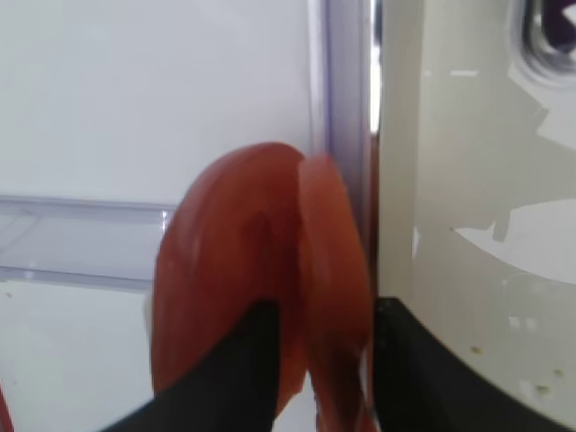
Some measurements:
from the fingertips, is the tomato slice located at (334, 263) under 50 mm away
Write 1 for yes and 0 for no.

1

